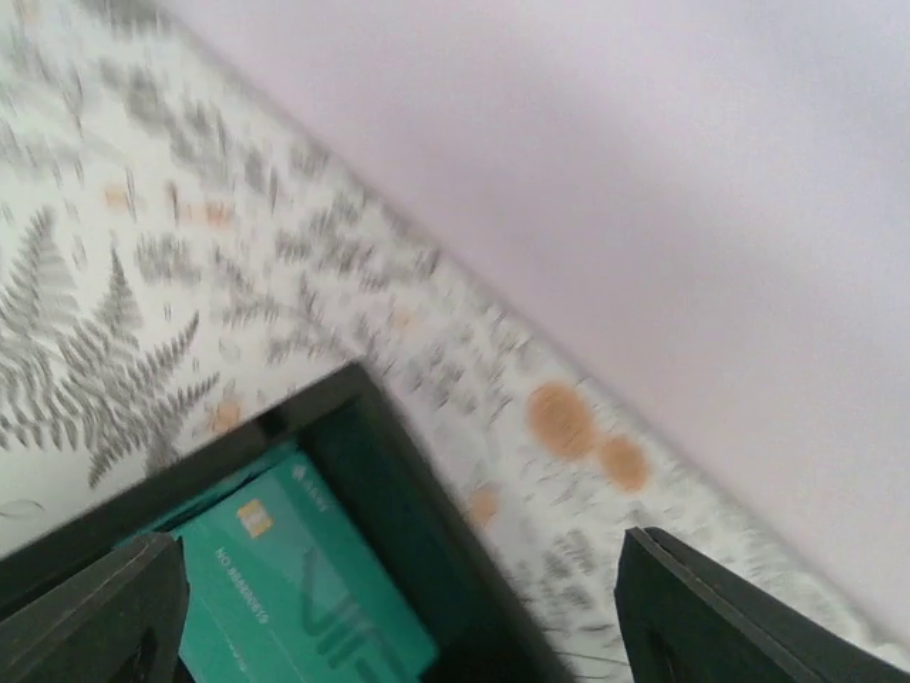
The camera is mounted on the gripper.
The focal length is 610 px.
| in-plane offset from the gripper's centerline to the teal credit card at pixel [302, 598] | 3.5cm to the left / 8.9cm down |
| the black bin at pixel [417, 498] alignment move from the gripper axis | 0.3cm to the right / 4.4cm down |
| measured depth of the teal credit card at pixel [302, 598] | 20.1cm |
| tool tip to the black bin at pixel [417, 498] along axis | 7.0cm |
